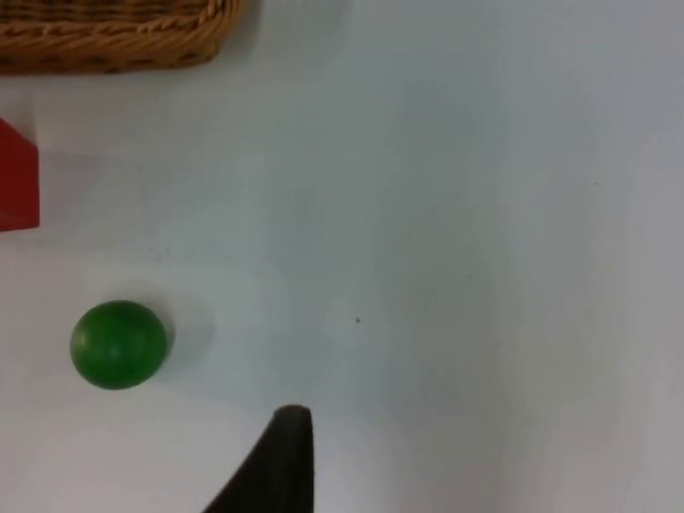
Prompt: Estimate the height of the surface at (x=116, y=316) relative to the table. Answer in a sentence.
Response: Measured up from the table, the surface at (x=116, y=316) is at 1.3 inches.

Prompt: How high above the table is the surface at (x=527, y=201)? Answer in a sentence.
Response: The surface at (x=527, y=201) is 0.0 inches above the table.

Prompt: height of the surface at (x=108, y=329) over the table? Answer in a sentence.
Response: Relative to the table, the height of the surface at (x=108, y=329) is 1.5 inches.

